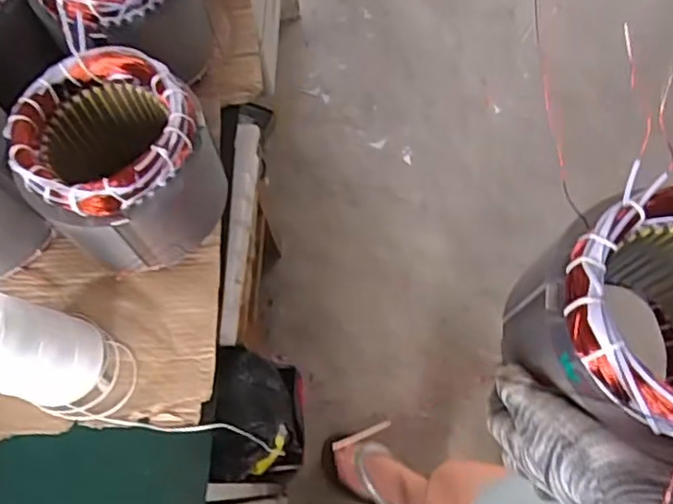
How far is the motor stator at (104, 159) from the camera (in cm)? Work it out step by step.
Edges: (117, 47), (117, 271)
Physical span ~ 19.6 cm
Span in the image = 271 - 47 = 224 px
Focal length ~ 620 px
Distance = focal length * physical span / span in the image = 620 * 19.6 / 224 = 54.2 cm
